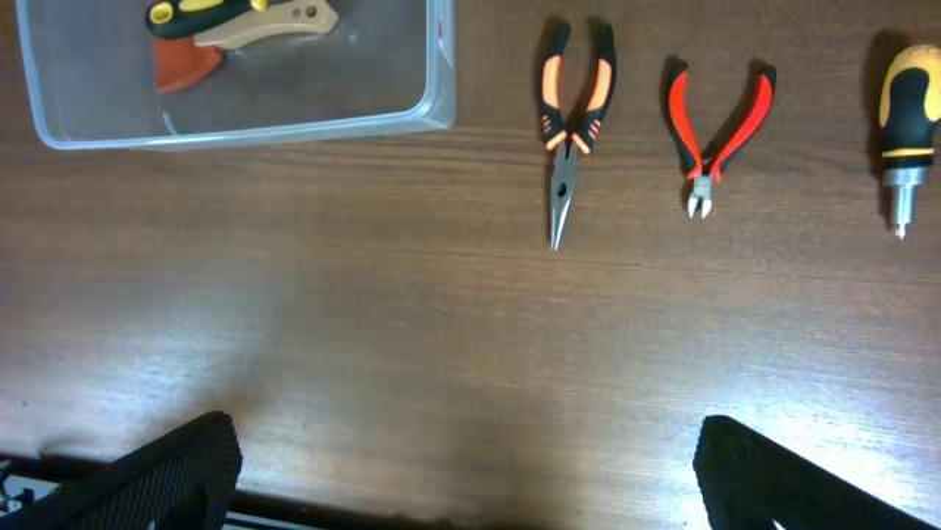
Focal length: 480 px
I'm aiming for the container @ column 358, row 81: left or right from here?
left
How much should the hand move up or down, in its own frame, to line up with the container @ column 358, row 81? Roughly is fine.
up by 0.04 m
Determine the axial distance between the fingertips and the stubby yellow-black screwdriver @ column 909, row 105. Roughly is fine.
approximately 0.24 m
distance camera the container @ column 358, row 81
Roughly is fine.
approximately 0.40 m
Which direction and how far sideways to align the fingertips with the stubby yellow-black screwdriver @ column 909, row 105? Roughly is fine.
right by 0.28 m
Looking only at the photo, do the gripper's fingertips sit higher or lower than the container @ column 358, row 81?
lower
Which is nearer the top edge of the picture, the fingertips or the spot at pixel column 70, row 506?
the fingertips
